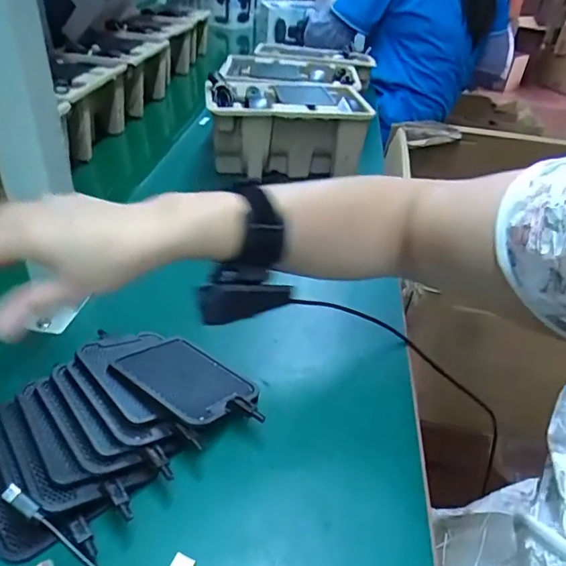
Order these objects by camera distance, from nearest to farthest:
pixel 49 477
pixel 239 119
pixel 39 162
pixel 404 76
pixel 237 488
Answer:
1. pixel 49 477
2. pixel 237 488
3. pixel 39 162
4. pixel 239 119
5. pixel 404 76

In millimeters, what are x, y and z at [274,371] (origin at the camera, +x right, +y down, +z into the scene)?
(-7, 75, 414)

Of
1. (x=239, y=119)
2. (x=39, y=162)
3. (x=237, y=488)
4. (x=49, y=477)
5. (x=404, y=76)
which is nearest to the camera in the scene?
(x=49, y=477)

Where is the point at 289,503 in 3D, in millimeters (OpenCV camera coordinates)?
(4, 147, 326)

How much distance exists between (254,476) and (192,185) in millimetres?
485

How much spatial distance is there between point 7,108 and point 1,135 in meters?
0.022

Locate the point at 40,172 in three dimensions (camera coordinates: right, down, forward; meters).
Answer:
(-0.185, -0.085, 0.372)

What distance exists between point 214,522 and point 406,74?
1.110 metres

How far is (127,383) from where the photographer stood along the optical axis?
356 mm

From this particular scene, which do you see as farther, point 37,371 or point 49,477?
point 37,371

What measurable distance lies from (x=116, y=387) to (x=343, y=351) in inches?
7.77

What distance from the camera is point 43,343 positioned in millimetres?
422

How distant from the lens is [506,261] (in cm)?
26.6

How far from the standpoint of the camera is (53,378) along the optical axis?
35.8 centimetres

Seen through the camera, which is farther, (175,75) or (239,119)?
(175,75)

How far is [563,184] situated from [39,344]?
0.406 metres

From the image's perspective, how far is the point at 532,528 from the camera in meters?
0.214

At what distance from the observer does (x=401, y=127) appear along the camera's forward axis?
31.68 inches

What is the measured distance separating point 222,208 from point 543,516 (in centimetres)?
23.8

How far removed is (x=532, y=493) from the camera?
380 millimetres

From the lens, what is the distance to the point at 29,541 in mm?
285

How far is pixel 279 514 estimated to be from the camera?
31.8 cm

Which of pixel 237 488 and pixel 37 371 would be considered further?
pixel 37 371
